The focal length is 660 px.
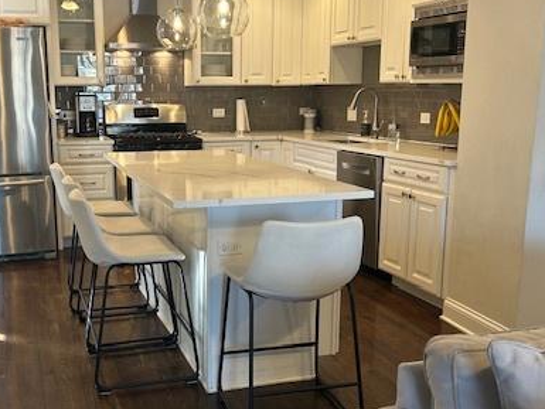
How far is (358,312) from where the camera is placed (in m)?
4.05

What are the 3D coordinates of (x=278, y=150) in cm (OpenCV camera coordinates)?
(4, -49, 603)

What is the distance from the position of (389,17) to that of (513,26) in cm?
167

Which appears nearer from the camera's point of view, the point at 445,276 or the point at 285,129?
the point at 445,276

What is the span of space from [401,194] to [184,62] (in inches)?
111

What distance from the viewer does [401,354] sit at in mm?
3410

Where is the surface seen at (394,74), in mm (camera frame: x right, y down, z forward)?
(848, -914, 4795)

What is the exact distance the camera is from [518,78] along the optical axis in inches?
129

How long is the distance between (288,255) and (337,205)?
61 centimetres

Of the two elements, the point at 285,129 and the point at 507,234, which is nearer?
the point at 507,234

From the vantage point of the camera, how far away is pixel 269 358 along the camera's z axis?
2.96 meters

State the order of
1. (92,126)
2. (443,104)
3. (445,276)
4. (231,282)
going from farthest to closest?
(92,126) > (443,104) > (445,276) > (231,282)

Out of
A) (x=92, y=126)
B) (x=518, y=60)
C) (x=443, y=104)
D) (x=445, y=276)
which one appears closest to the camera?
(x=518, y=60)

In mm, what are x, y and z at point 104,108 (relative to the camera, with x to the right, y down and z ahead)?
(-1560, -892, 6026)

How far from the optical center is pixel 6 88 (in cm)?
486

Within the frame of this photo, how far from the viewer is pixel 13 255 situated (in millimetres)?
5140

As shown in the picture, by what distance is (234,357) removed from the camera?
290 centimetres

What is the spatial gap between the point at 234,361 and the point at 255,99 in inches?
162

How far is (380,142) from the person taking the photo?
17.2 feet

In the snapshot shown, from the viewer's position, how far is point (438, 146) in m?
4.84

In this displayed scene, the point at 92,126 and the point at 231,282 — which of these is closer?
the point at 231,282

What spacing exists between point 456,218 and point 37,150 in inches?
125

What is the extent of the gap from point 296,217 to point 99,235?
85 cm
